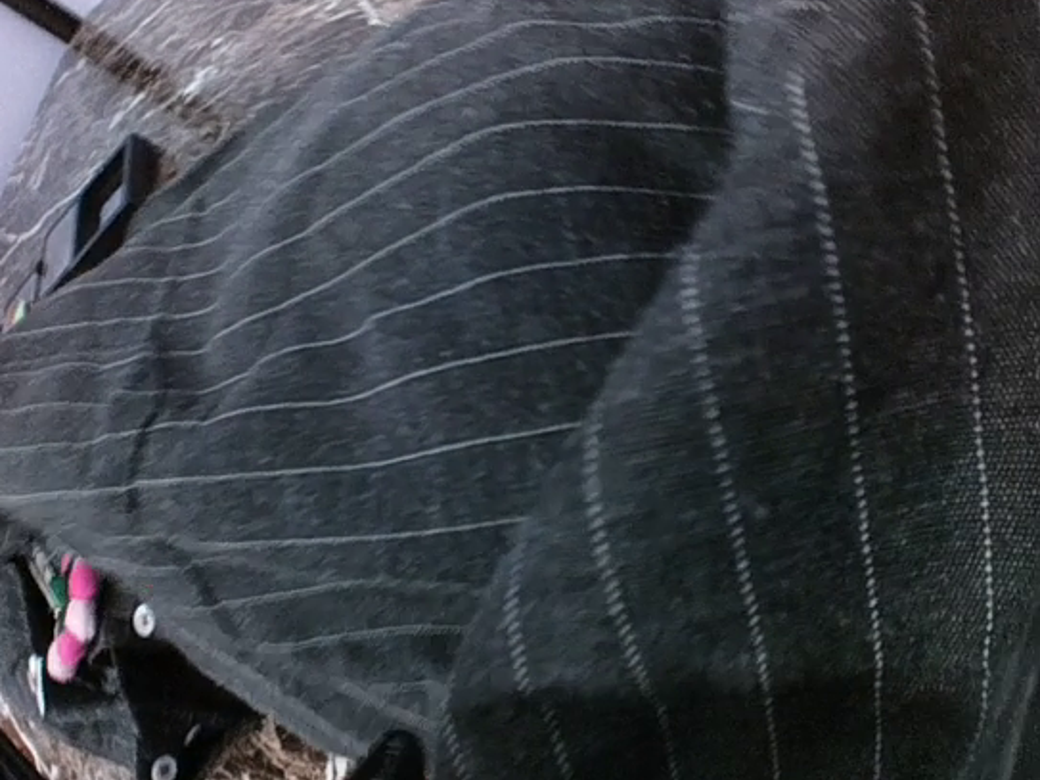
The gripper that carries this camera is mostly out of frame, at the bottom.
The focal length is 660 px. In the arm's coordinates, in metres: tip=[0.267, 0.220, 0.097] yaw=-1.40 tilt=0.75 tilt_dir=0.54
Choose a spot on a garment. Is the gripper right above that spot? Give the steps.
Garment: pixel (665, 397)
Spot straight below the gripper: (597, 765)
Gap right in the image ≈ 0.019 m
Gap up in the image ≈ 0.050 m
Image right, in the arm's axes = (cos(yaw), sin(yaw)) = (cos(-1.40), sin(-1.40)) = (0.170, -0.985)
Image up, in the arm's axes = (-sin(yaw), cos(yaw)) = (0.985, 0.170)
Move = gap right * image right + gap up * image up = 0.019 * (0.170, -0.985) + 0.050 * (0.985, 0.170) = (0.052, -0.010) m
Target = tip + move = (0.267, 0.220) + (0.052, -0.010) = (0.319, 0.210) m
Length of the move = sqrt(0.052^2 + (-0.010)^2) = 0.053 m
Lined up (within 0.02 m)? 0.053 >= 0.02, so no
